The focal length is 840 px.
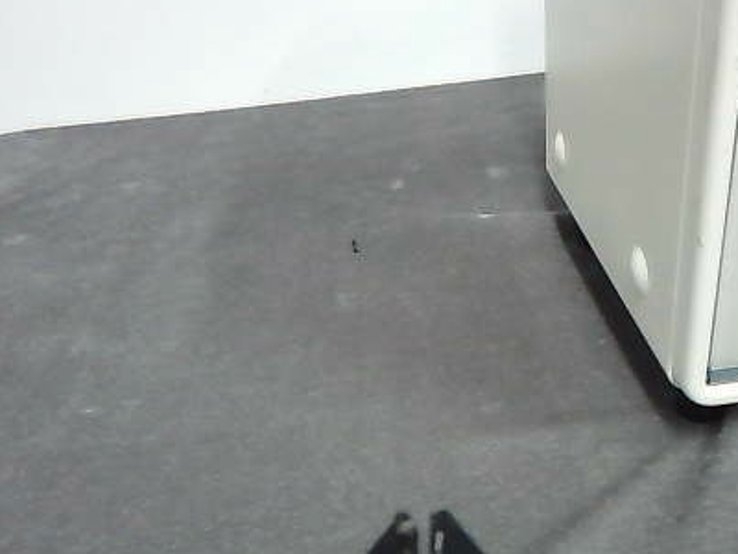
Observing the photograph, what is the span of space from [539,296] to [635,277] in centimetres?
8.6

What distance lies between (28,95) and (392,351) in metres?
0.46

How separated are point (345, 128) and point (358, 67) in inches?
3.04

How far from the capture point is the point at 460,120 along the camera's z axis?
2.007 ft

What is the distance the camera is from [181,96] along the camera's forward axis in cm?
69.2

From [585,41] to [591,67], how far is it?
0.01m

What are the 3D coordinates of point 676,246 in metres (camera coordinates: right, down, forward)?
(0.097, -0.010, 0.261)

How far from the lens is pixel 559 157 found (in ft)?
1.38

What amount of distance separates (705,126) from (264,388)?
205 mm

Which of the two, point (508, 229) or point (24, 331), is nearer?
point (24, 331)

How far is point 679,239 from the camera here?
257 mm

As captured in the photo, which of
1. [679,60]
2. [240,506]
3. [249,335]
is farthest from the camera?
[249,335]

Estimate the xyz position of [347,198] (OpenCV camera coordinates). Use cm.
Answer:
(-1.3, -4.8, 51.8)

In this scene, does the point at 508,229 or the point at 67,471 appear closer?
the point at 67,471

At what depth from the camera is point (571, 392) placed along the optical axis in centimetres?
32.7

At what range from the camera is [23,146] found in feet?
2.23

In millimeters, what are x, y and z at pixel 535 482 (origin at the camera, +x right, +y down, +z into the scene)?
(58, 72, 285)

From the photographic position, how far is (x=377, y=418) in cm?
32.8

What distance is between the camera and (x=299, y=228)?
489 millimetres

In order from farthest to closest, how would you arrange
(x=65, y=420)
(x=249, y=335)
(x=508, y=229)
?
1. (x=508, y=229)
2. (x=249, y=335)
3. (x=65, y=420)

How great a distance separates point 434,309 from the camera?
39.4 cm

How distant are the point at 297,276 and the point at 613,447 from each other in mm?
201

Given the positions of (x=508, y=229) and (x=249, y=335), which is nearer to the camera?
(x=249, y=335)
